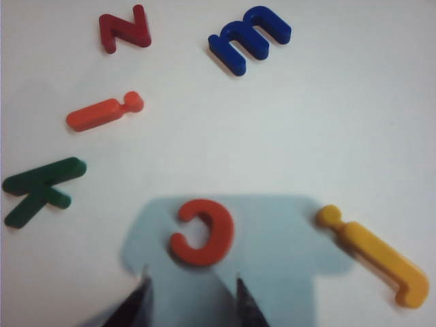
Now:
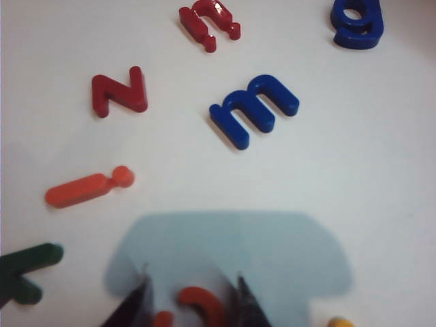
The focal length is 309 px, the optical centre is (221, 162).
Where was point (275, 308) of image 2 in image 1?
[270, 203]
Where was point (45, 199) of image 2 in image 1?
[66, 122]
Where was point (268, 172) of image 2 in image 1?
[263, 94]
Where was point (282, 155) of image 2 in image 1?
[276, 79]
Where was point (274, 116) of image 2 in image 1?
[268, 44]
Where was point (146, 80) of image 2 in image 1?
[148, 16]
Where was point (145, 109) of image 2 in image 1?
[149, 44]
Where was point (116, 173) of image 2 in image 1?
[127, 98]
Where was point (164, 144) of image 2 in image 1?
[168, 74]
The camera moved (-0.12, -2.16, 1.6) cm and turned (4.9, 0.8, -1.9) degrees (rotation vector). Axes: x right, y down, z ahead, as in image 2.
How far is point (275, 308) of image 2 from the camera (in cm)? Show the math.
In image 1: (270, 203)
Lens distortion: small
Without the rotation = (270, 203) rotated by (-4.9, -0.8, 1.9) degrees = (264, 232)
Parallax in y = 232 − 308 = -76 px
Pixels from centre = 232 − 162 = 70 px
Depth = (focal length × move down − pixels from centre × move ahead) ÷ parallax = (309 × (-2.16) − 70 × 1.6) ÷ (-76) = (-667.44 − 112) ÷ (-76) = -779.44 ÷ (-76) = 10.3 cm
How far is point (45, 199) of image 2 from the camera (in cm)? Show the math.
In image 1: (66, 122)
Lens distortion: small
Without the rotation = (66, 122) rotated by (-4.9, -0.8, 1.9) degrees = (63, 143)
Parallax in y = 143 − 199 = -56 px
Pixels from centre = 143 − 162 = -19 px
Depth = (focal length × move down − pixels from centre × move ahead) ÷ parallax = (309 × (-2.16) − (-19) × 1.6) ÷ (-56) = (-667.44 − (-30.4)) ÷ (-56) = -637.04 ÷ (-56) = 11.4 cm
